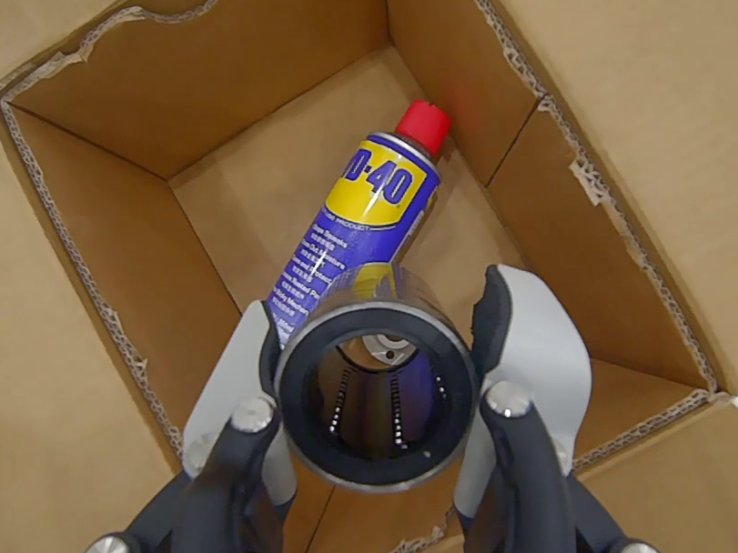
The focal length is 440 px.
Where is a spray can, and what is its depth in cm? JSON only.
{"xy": [378, 204], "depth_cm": 28.4}
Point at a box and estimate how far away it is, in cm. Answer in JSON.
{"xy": [697, 124], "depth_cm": 16.6}
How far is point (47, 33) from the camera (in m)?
0.20
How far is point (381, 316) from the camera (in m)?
0.10
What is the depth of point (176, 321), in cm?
25.7
